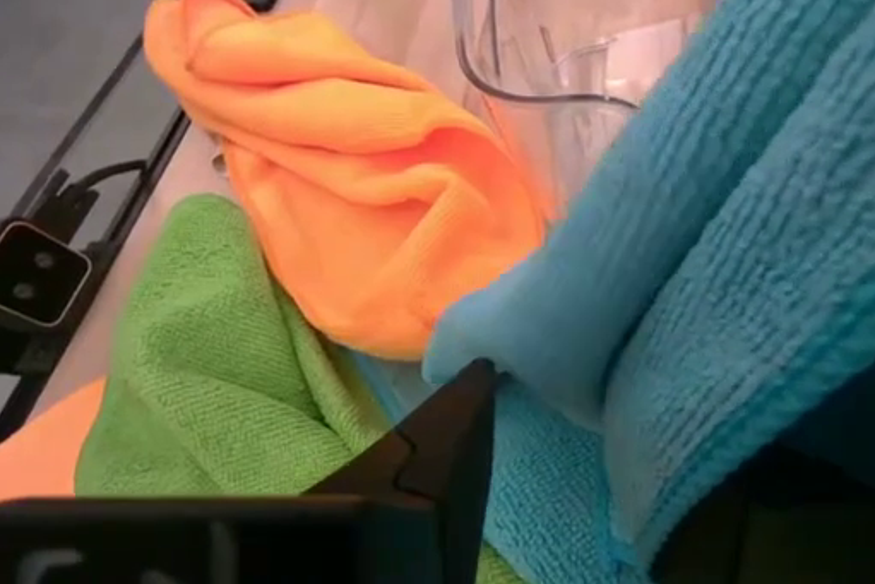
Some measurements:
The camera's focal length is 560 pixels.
(1) Sideways and up-down adjustment to point the claw at the green towel near (x=233, y=415)?
Solution: left: 4.0 inches, then down: 2.0 inches
(2) What distance separates the looped sky-blue towel near (x=827, y=172) from the camera?
Solution: 2.4 inches
(3) What left-right and up-down translation of the end effector aligns it with the looped sky-blue towel near (x=827, y=172), leaving depth alone?
Solution: right: 1.0 inches, then up: 1.8 inches
(4) Measure how far the orange cloth near (x=382, y=185) is from the gripper's fingertips.
Solution: 6.7 inches
(5) In the direction the gripper is pointing, how far off is the green towel near (x=233, y=415)?
Solution: 2.4 inches
